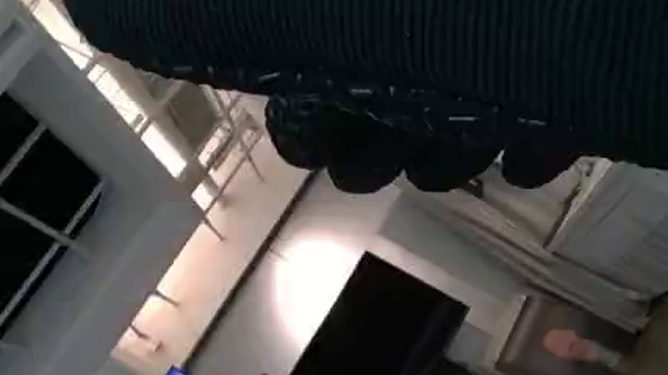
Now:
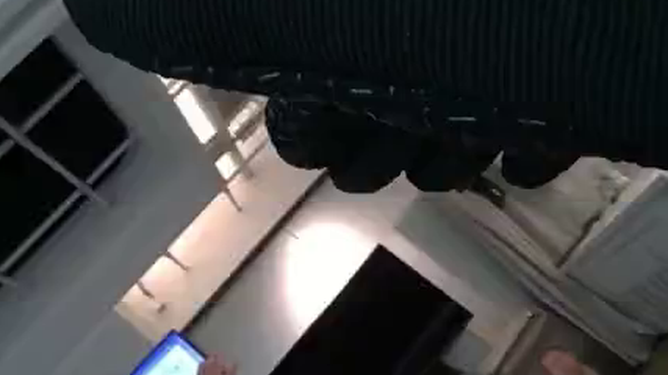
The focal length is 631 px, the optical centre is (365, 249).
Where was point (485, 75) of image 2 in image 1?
on the gripper
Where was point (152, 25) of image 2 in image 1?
on the gripper
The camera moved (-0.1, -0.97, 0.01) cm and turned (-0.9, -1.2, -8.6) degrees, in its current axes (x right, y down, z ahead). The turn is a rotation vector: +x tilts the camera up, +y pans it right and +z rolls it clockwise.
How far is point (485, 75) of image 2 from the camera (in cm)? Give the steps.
Match in image 1: it moves with the camera, so can't triangulate
Estimated depth: about 6.4 cm
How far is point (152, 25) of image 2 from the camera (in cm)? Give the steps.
Match in image 1: it moves with the camera, so can't triangulate
Estimated depth: about 8.0 cm
